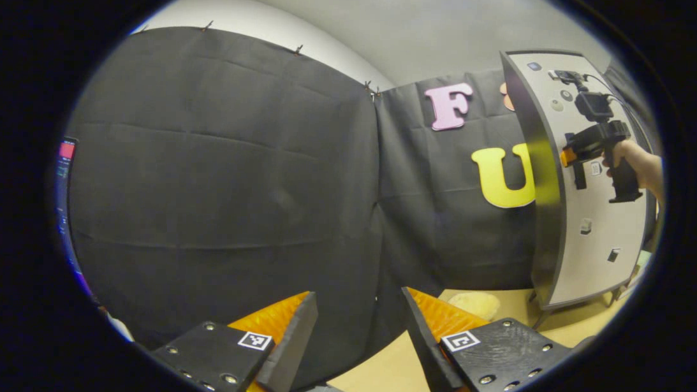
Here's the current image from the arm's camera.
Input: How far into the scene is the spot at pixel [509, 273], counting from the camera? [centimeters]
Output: ~67.7 centimeters
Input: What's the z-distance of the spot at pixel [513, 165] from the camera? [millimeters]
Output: ~719 millimeters
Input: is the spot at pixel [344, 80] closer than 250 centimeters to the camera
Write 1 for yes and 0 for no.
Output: 1
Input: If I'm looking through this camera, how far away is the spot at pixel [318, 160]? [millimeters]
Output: ~875 millimeters
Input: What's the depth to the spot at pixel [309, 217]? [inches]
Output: ~31.3 inches
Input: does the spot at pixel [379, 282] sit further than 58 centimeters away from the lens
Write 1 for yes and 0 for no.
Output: 1
